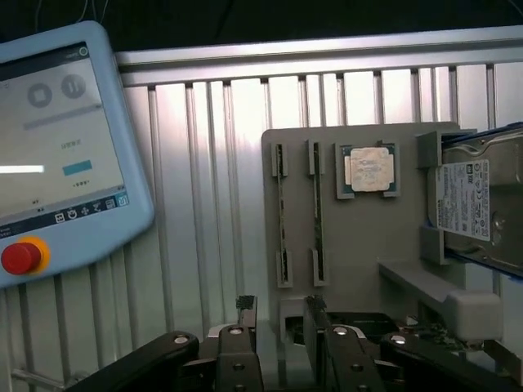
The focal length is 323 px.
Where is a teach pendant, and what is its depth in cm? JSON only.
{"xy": [58, 156], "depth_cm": 31.1}
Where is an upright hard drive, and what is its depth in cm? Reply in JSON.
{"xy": [478, 204], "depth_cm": 25.0}
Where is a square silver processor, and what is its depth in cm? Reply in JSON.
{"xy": [369, 170], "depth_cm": 32.0}
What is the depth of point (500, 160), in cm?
22.5
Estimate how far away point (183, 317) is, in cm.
34.6
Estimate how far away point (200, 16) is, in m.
1.109
